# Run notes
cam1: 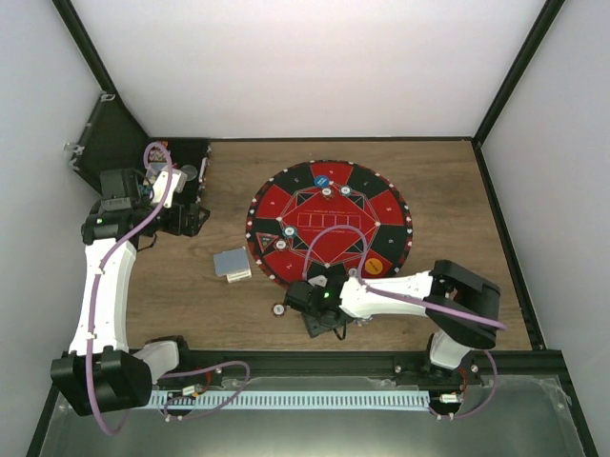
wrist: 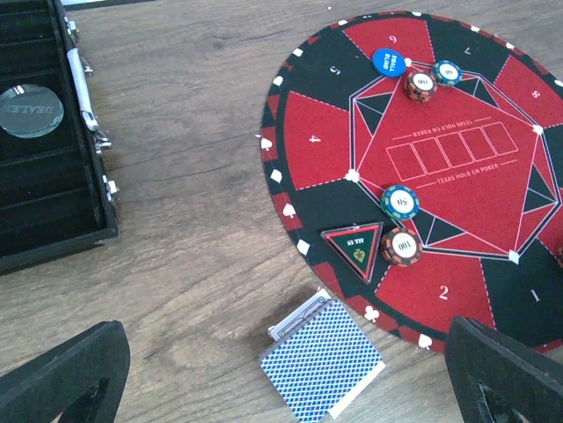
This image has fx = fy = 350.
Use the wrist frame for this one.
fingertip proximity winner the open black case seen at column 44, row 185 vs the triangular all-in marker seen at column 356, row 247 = the triangular all-in marker
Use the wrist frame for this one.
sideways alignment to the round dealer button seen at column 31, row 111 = 26.3 cm to the left
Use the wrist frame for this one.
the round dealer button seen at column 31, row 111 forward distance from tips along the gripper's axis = 29.1 cm
